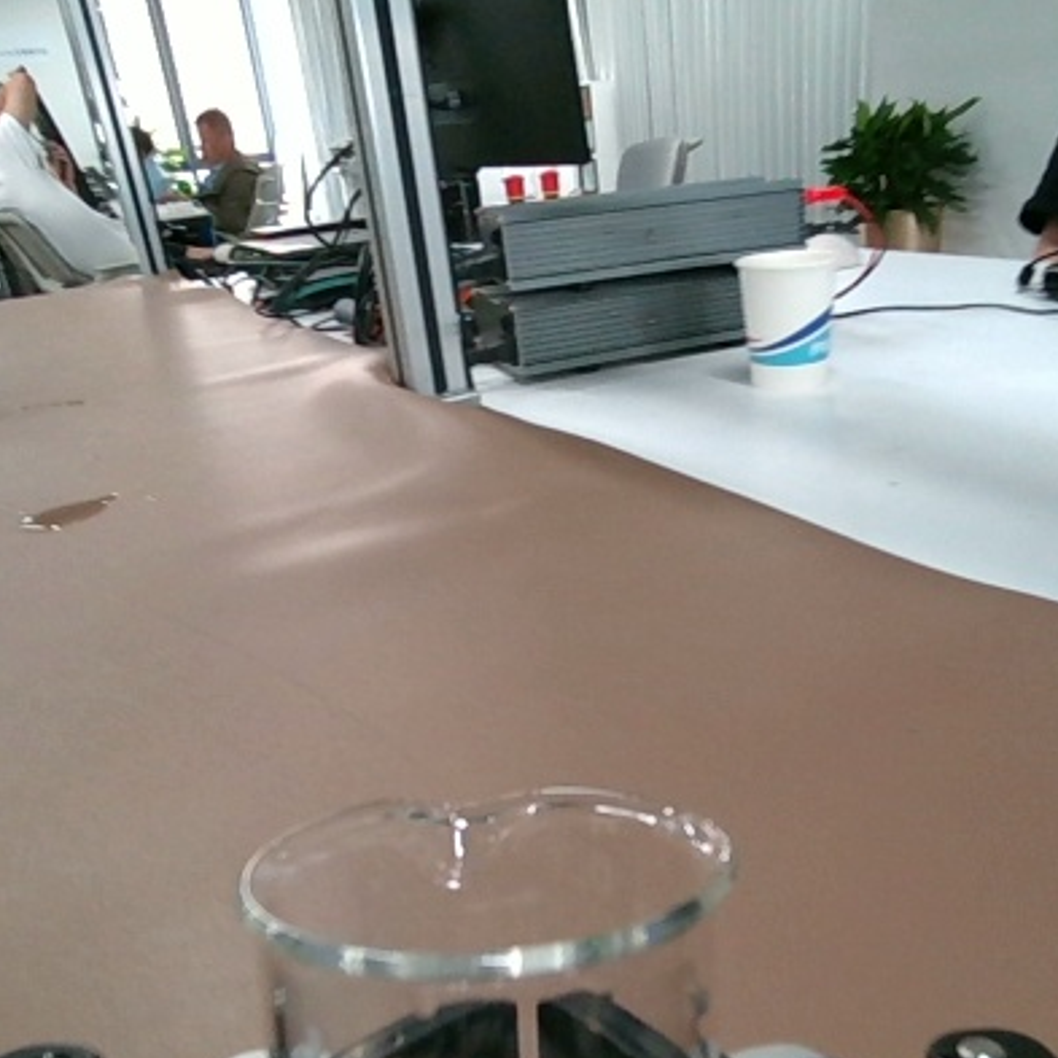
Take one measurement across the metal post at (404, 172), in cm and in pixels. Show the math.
Physical size ≈ 4.2 cm
Edges: (368, 178), (435, 168)
Apparent size = √((435 - 368)² + (178 - 168)²) = 68 px
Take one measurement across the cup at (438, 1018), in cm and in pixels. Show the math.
Physical size ≈ 4.4 cm
Edges: (274, 1020), (704, 1016)
Apparent size = √((704 - 274)² + (1020 - 1016)²) = 430 px
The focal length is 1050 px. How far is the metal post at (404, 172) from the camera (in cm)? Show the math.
Depth = focal length × physical size / apparent size = 1050 × 4.2 / 68 = 64.9 cm
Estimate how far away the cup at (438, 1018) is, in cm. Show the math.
Depth = focal length × physical size / apparent size = 1050 × 4.4 / 430 = 10.7 cm
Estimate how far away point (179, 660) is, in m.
0.392
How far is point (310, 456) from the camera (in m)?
0.624
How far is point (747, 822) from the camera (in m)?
0.274
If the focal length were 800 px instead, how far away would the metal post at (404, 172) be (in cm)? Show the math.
Depth = focal length × physical size / apparent size = 800 × 4.2 / 68 = 49.4 cm
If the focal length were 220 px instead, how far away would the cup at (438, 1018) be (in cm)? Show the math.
Depth = focal length × physical size / apparent size = 220 × 4.4 / 430 = 2.3 cm
